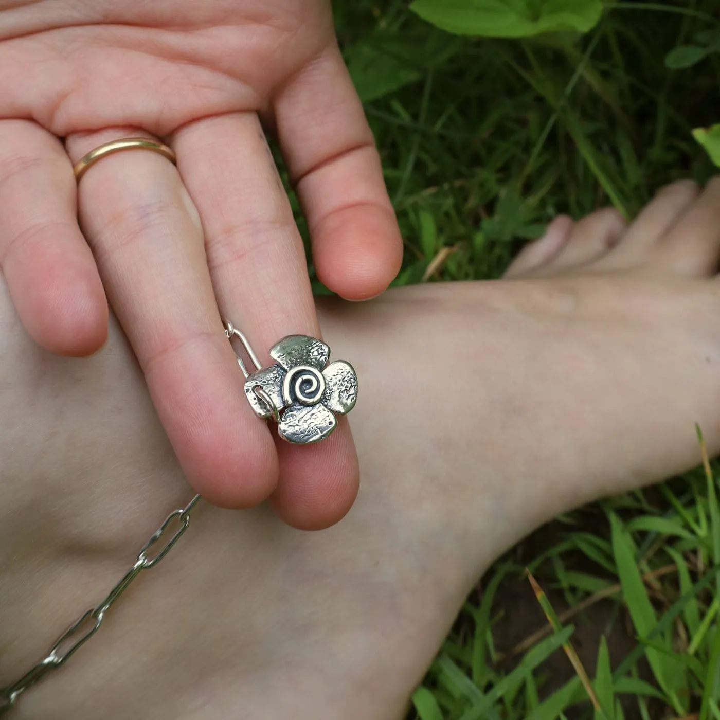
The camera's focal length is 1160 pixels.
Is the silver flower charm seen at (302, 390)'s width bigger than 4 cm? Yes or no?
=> No
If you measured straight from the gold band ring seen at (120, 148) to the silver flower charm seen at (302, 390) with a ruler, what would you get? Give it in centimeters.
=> 6.2 cm
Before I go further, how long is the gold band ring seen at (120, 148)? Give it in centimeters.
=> 1.9 cm
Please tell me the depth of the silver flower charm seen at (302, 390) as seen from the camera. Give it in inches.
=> 7.8 in
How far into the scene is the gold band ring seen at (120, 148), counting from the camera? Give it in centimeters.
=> 22.1 cm
